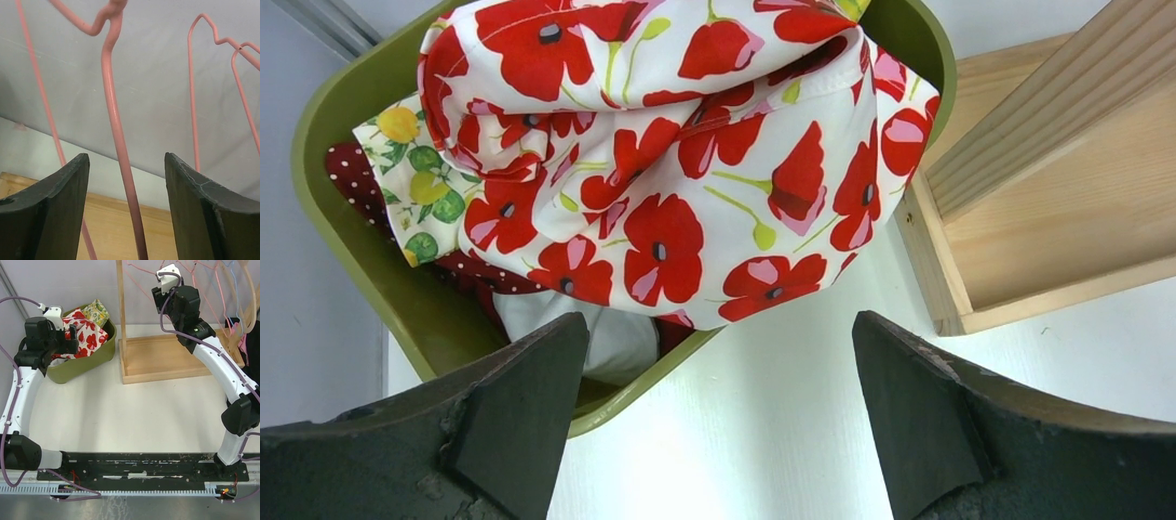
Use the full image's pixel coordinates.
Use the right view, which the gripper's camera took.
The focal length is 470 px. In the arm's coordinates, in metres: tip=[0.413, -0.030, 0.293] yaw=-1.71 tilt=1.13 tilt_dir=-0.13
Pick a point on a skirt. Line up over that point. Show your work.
Skirt: at (692, 184)
Spot straight below the gripper: (727, 358)
Error right in the image ≈ -0.014 m
Error up in the image ≈ 0.069 m
Image right, in the arm's axes = (cos(yaw), sin(yaw)) = (cos(-1.71), sin(-1.71)) = (-0.139, -0.990)
Image up, in the arm's axes = (-sin(yaw), cos(yaw)) = (0.990, -0.139)
Move = error right × image right + error up × image up = -0.014 × (-0.139, -0.990) + 0.069 × (0.990, -0.139) = (0.070, 0.004) m
Target = tip + move = (0.413, -0.030) + (0.070, 0.004) = (0.483, -0.026) m
Length of the move = √(0.070² + 0.004²) = 0.070 m
Lined up already (within 0.02 m)? 0.070 ≥ 0.02, so no
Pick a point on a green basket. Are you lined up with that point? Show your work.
Green basket: at (389, 293)
Spot straight below the gripper: (727, 358)
Error right in the image ≈ -0.195 m
Error up in the image ≈ 0.031 m
Image right, in the arm's axes = (cos(yaw), sin(yaw)) = (cos(-1.71), sin(-1.71)) = (-0.139, -0.990)
Image up, in the arm's axes = (-sin(yaw), cos(yaw)) = (0.990, -0.139)
Move = error right × image right + error up × image up = -0.195 × (-0.139, -0.990) + 0.031 × (0.990, -0.139) = (0.058, 0.189) m
Target = tip + move = (0.413, -0.030) + (0.058, 0.189) = (0.471, 0.159) m
Length of the move = √(0.058² + 0.189²) = 0.198 m
Lined up (within 0.02 m)? 0.198 ≥ 0.02, so no
